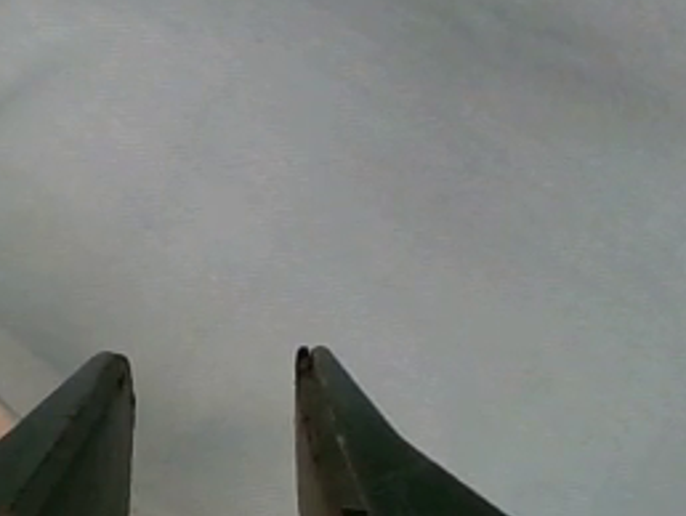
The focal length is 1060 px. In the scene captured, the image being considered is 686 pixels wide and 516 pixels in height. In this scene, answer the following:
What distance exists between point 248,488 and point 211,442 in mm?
16

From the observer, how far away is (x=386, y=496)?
91mm

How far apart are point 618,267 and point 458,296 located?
41 mm

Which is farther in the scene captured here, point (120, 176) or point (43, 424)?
point (120, 176)

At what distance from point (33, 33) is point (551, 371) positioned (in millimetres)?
168

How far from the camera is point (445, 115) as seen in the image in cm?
26.5

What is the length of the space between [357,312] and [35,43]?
117 millimetres

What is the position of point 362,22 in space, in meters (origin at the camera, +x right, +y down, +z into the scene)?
(0.005, -0.060, 0.266)

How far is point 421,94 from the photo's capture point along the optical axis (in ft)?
0.87

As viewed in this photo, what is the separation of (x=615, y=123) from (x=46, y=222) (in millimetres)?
155

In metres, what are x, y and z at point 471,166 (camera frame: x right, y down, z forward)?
(0.032, -0.023, 0.267)

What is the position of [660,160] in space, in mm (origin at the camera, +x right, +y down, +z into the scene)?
(77, -24, 264)

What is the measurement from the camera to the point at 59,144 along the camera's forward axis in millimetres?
290

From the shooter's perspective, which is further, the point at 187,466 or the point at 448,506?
the point at 187,466

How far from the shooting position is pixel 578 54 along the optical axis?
25.1cm

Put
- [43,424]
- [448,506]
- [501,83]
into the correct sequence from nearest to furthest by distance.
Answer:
[448,506] → [43,424] → [501,83]

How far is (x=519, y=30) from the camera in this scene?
0.823 ft

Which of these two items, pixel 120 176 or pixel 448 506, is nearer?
pixel 448 506

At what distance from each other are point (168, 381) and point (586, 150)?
12.8 centimetres

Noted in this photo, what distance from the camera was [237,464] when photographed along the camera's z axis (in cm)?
29.4

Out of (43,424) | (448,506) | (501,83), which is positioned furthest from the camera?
(501,83)

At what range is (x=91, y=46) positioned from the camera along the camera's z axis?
0.28m

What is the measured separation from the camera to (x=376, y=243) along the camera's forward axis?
0.28 metres
